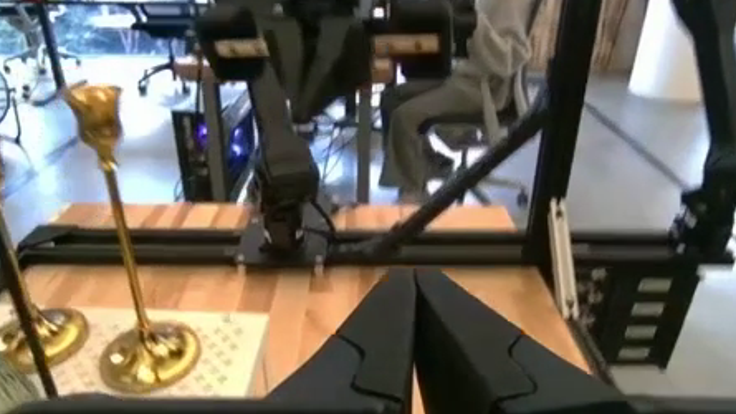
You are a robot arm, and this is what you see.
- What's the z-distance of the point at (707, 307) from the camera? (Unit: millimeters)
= 2360
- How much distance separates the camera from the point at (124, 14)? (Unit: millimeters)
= 4907
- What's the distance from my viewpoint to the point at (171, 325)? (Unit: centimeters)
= 42.4
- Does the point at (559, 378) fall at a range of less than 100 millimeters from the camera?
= yes
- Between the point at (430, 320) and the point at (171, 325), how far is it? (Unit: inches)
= 15.2
